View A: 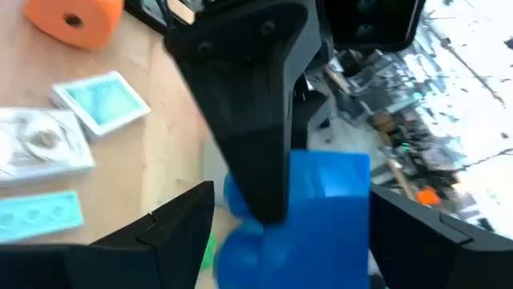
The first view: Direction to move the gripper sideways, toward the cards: left.
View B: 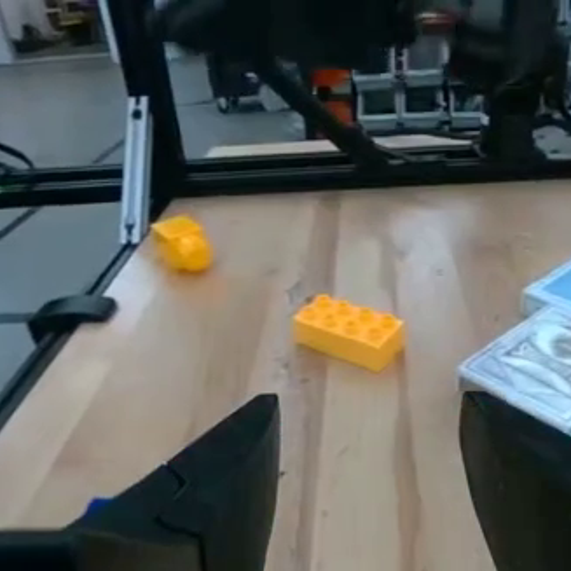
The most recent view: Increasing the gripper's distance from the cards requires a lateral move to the left.
